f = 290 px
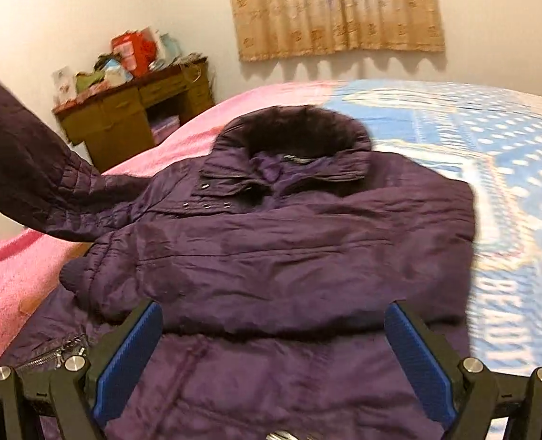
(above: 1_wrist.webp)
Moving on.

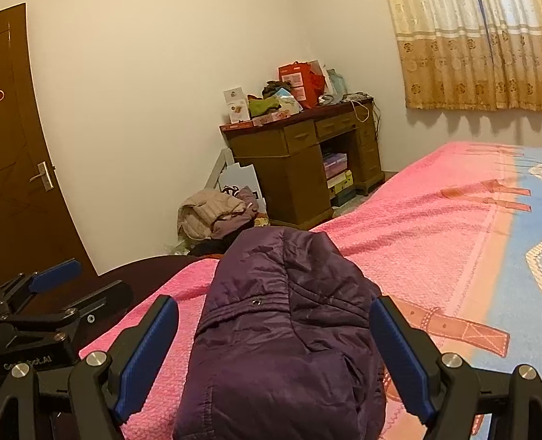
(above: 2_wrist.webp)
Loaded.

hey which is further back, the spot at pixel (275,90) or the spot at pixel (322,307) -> The spot at pixel (275,90).
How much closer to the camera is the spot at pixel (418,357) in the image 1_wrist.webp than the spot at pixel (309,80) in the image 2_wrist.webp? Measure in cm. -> 179.3 centimetres.
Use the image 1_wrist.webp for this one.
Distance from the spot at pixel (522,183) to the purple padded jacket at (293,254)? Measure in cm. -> Approximately 34.8 centimetres.
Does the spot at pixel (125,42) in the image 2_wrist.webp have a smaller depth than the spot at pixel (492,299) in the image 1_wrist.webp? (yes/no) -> No.
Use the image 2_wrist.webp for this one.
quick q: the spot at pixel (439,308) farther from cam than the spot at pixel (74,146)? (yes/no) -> No.
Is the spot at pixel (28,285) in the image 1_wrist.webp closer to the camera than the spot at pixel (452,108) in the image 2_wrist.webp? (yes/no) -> Yes.
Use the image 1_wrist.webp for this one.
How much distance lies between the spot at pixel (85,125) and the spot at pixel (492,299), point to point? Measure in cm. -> Approximately 175.1 centimetres.
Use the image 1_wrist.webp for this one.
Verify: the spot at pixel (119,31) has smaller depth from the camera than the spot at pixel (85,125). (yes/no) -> No.
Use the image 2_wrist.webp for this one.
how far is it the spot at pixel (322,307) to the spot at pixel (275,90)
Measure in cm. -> Approximately 183.3 centimetres.
